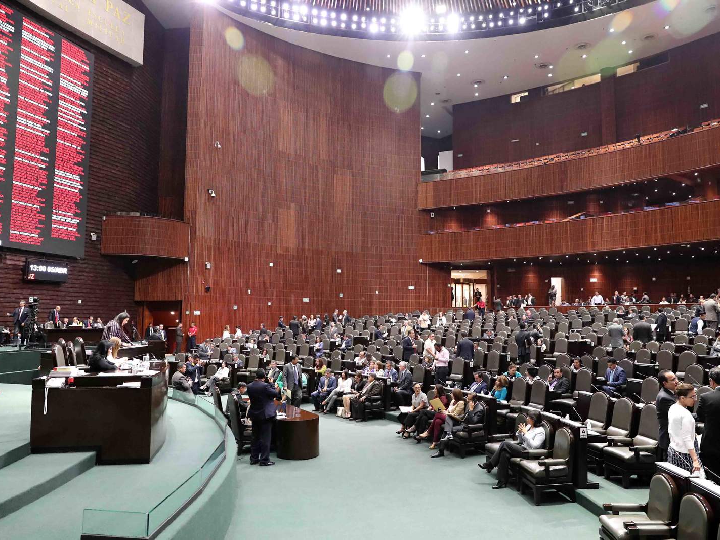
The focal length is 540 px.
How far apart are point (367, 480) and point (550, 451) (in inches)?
87.7

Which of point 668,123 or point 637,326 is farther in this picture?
point 668,123

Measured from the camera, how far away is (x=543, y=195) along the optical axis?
2279cm

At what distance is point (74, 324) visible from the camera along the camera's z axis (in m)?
15.1

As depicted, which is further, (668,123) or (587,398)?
(668,123)

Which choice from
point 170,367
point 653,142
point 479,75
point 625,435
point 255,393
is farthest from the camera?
point 479,75

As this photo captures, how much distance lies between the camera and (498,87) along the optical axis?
26.8 metres

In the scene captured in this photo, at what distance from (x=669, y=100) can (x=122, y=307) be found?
22904 mm

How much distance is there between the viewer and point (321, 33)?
21711mm

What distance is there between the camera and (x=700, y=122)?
21610 mm

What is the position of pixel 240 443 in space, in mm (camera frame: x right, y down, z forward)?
(-1817, 2632, 8229)

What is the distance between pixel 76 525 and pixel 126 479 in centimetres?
106

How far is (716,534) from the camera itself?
10.7 ft

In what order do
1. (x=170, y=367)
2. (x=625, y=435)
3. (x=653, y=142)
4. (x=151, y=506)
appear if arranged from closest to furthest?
(x=151, y=506) → (x=625, y=435) → (x=170, y=367) → (x=653, y=142)

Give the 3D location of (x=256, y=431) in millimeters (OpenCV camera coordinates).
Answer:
(-1475, 2308, 7756)

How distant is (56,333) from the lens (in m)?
12.8

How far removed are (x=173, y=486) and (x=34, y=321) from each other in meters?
9.73

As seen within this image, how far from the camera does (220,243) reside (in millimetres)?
19822

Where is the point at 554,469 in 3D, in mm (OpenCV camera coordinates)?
(2050, 2102, 5660)

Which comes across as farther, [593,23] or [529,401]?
[593,23]

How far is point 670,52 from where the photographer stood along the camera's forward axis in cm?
2274

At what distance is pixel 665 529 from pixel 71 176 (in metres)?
16.4

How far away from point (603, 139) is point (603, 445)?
21.2 meters
